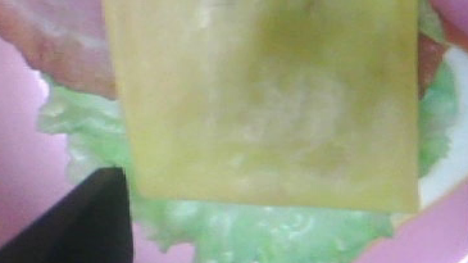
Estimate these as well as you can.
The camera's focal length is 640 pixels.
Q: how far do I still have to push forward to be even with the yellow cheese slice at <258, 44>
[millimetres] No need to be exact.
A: 46
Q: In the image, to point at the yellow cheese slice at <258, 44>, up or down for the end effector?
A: up
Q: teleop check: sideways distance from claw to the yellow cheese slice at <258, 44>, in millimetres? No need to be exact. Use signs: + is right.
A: -7
